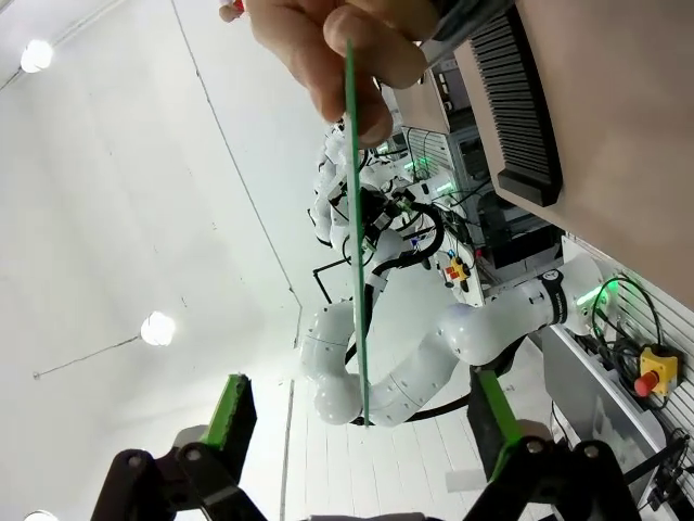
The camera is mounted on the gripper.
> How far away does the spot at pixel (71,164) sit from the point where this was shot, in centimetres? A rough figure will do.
435 cm
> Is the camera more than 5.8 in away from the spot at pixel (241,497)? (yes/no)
no
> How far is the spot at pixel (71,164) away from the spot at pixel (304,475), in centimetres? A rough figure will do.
496 cm
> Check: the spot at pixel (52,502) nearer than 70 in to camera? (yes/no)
no
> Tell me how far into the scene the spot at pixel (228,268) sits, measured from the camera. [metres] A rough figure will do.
5.54 m
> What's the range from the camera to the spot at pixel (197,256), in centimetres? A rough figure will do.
535 cm
